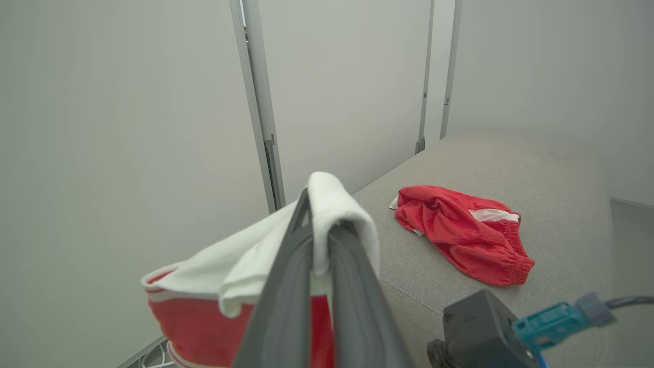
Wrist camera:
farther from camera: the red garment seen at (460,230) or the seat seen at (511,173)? seat
